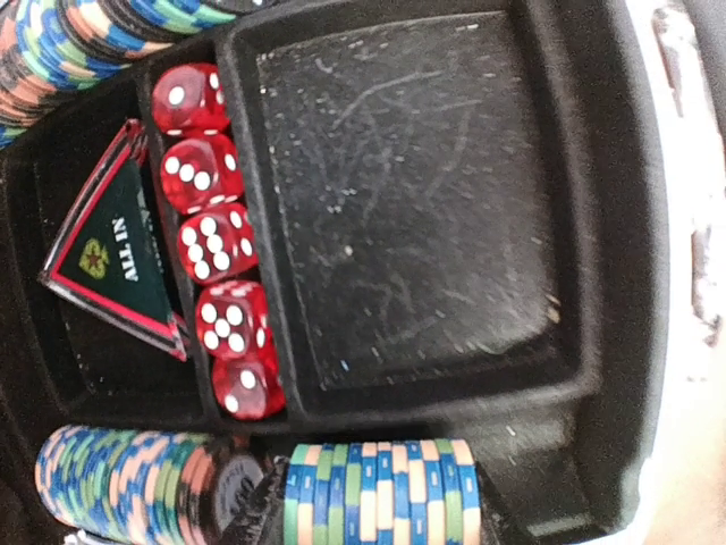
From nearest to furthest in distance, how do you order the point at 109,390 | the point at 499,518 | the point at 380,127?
the point at 499,518
the point at 380,127
the point at 109,390

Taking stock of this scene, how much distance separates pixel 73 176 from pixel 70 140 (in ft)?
0.04

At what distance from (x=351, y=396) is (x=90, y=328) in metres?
0.10

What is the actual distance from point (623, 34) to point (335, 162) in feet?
0.23

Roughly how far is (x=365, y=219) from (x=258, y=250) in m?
0.03

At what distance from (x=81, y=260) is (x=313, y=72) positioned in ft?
0.30

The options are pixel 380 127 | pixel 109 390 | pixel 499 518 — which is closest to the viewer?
pixel 499 518

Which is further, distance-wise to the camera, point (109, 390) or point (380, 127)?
point (109, 390)

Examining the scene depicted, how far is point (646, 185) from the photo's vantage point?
0.06 metres

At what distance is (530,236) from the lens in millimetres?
89

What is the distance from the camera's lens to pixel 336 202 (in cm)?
9.2

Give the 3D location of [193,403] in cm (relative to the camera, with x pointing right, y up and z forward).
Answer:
(-5.4, -3.6, 10.2)

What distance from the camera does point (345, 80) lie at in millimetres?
85

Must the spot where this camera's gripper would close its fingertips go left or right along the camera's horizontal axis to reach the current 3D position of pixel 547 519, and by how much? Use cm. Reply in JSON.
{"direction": "right", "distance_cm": 4.8}

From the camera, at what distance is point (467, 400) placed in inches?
3.42

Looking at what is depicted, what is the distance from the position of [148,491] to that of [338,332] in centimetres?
6.9

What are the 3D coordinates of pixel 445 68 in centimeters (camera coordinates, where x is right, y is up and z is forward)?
(1.7, 5.2, 8.2)

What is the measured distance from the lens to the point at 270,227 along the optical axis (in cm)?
8.8

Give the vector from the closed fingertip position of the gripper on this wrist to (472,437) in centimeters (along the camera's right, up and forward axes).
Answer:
(2.8, 0.8, 0.8)

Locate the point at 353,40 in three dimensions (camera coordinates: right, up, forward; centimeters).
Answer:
(-0.5, 6.1, 8.2)

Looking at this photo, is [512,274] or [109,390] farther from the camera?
[109,390]

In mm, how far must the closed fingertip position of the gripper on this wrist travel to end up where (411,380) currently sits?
28

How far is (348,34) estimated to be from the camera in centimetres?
8.2

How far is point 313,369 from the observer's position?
99mm

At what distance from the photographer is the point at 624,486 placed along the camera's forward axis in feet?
0.23

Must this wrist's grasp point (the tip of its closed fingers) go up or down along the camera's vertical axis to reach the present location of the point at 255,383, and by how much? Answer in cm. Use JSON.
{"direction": "up", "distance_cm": 2.8}

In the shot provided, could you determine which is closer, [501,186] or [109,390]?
[501,186]
